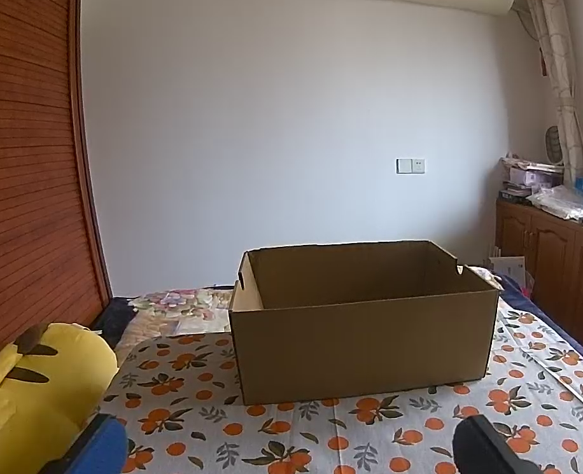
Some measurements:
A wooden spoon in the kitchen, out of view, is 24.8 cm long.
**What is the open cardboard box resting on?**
The cardboard box is on a white cloth printed with oranges and leaves.

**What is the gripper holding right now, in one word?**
Nothing

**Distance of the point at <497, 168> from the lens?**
Depth: 7.2 ft.

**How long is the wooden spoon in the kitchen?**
The wooden spoon is 24.8 cm long.

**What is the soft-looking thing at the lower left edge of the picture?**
A yellow plush toy

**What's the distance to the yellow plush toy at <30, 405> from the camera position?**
It's about 1.6 ft away.

